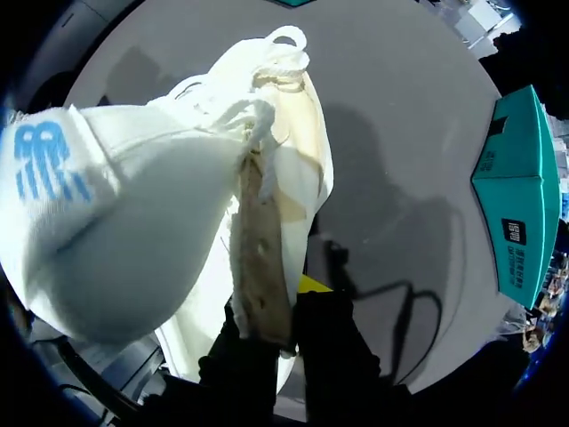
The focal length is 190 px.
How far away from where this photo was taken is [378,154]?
19.5cm

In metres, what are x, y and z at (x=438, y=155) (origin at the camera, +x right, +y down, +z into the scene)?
(0.205, -0.067, 0.190)

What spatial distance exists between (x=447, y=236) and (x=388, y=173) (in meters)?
0.14

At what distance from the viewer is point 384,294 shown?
0.20 m

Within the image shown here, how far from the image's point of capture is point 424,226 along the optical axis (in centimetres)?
19.7

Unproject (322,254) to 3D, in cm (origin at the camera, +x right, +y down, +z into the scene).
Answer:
(3.8, 5.6, 20.5)

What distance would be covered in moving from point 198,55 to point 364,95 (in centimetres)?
24.7

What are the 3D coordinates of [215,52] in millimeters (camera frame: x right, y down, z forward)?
(-106, -221, 193)

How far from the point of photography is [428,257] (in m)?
0.20

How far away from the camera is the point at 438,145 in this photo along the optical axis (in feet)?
0.62

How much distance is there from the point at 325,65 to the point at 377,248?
0.778 feet

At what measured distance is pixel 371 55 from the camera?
18.4 cm

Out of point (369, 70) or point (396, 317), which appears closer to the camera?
point (369, 70)

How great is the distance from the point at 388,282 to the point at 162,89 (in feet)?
1.39

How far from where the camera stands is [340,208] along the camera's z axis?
20.1cm

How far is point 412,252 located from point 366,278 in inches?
2.82

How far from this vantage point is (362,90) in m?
0.19

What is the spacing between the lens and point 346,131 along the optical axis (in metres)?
0.20

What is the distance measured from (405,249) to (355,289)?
0.269 feet
